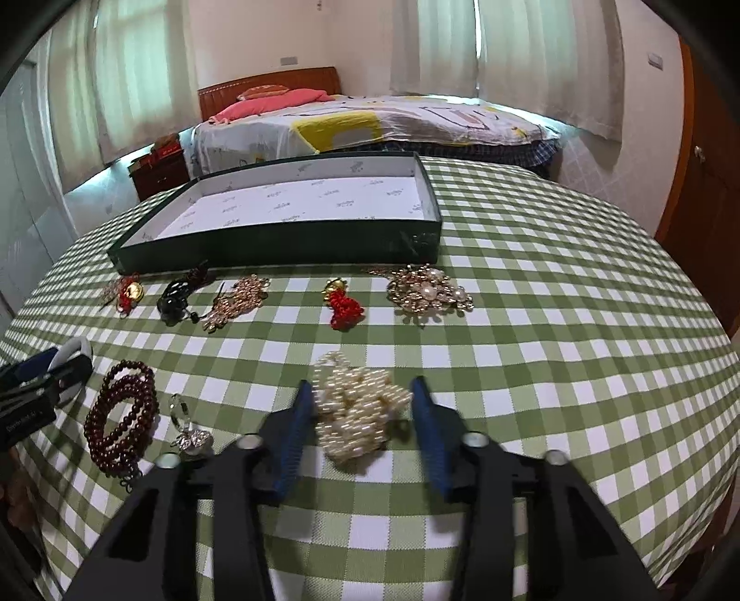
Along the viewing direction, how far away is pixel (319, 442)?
It's 113 millimeters away.
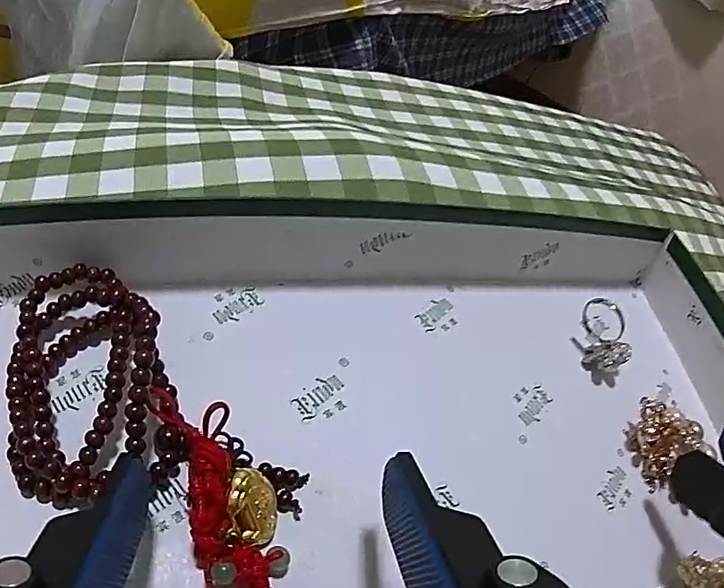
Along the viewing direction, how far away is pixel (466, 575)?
It's 78 millimeters away.
